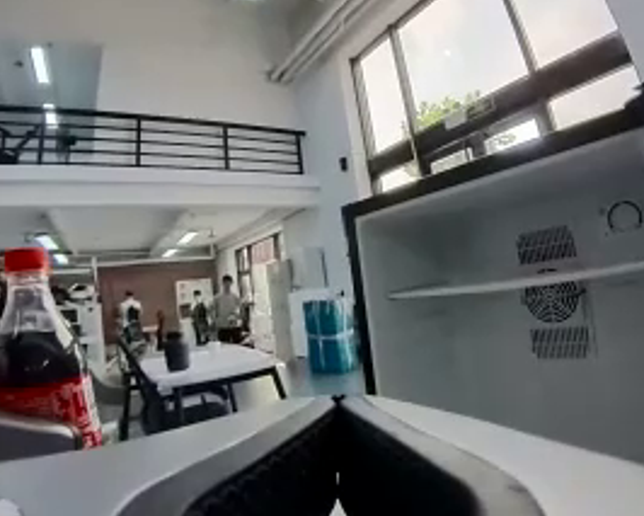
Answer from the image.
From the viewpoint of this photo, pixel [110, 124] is 415 centimetres away.
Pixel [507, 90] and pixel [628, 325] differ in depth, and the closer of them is pixel [628, 325].
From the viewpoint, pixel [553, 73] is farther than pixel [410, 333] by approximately 219 centimetres.
